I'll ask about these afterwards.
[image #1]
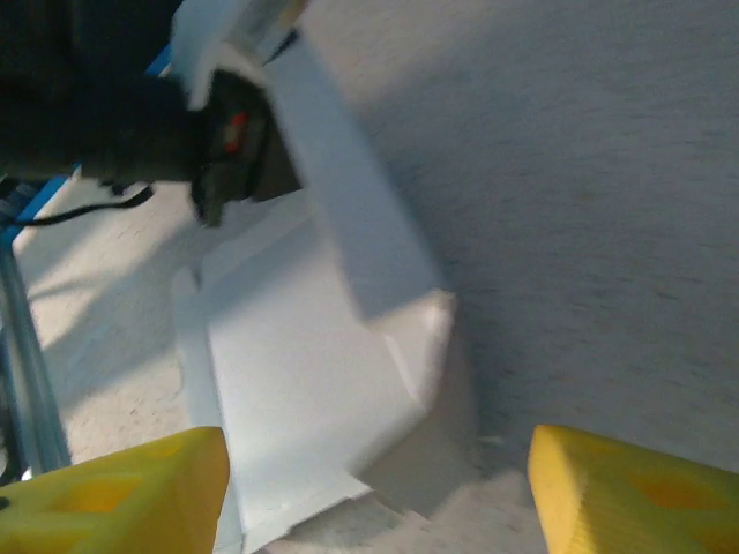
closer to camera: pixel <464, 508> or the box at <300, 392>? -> pixel <464, 508>
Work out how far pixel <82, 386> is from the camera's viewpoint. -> approximately 40.0 centimetres
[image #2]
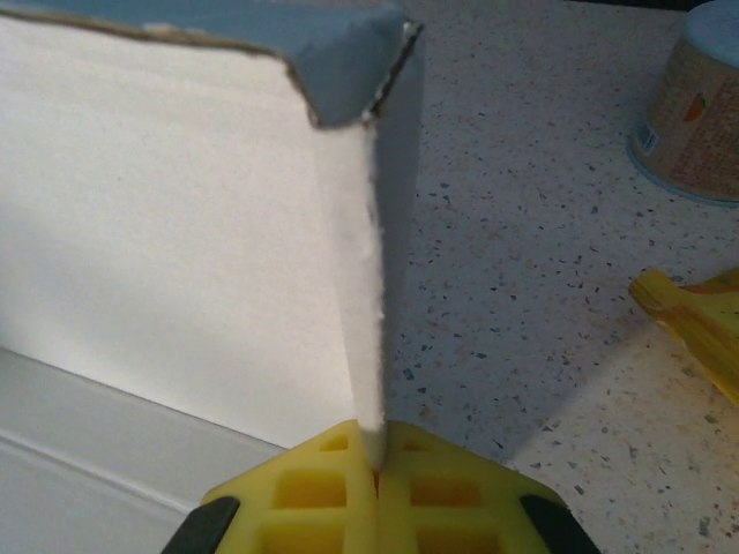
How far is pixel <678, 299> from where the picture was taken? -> approximately 14.5 centimetres
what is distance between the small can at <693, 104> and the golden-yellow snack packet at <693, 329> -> approximately 11.4 centimetres
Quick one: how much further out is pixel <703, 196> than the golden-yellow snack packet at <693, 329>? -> approximately 7.3 centimetres
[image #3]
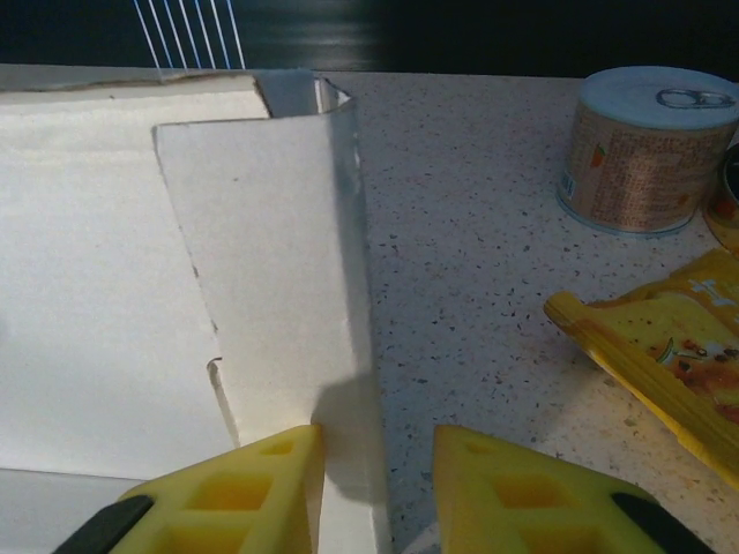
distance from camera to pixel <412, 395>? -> approximately 18.1 centimetres
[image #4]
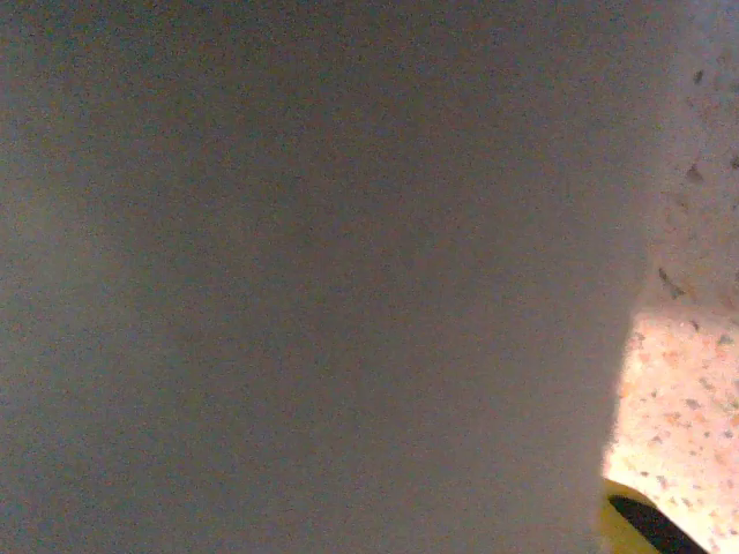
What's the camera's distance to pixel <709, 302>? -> approximately 8.4 centimetres
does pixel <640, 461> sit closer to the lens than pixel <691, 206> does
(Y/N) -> N
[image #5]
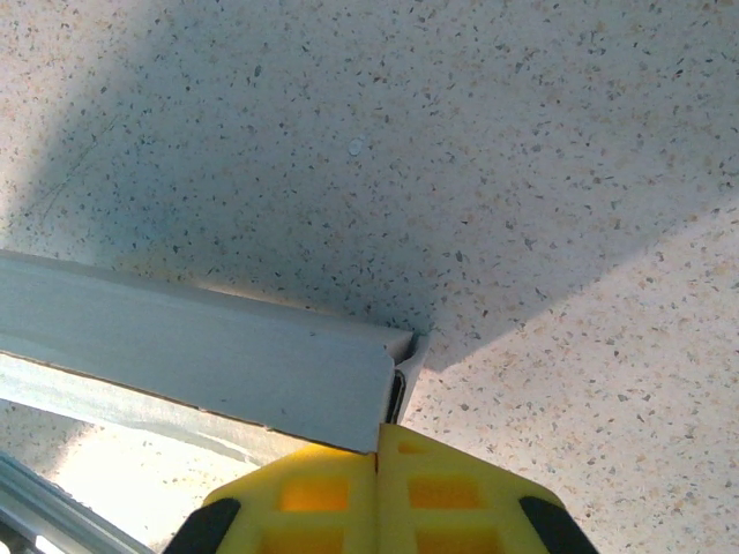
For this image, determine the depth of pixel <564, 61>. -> approximately 19.1 centimetres
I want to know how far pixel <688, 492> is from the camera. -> approximately 20.2 centimetres
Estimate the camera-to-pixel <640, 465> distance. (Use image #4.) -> approximately 11.5 centimetres
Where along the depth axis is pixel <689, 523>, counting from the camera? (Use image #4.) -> approximately 10.6 centimetres
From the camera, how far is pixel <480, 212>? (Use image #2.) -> approximately 21.5 centimetres
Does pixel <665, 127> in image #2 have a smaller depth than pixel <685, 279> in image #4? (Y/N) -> N
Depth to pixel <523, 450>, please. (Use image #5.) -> approximately 21.9 centimetres
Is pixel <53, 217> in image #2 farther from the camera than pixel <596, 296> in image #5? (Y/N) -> N
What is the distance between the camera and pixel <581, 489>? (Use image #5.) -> approximately 21.4 centimetres
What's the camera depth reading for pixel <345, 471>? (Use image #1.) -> approximately 25.6 centimetres
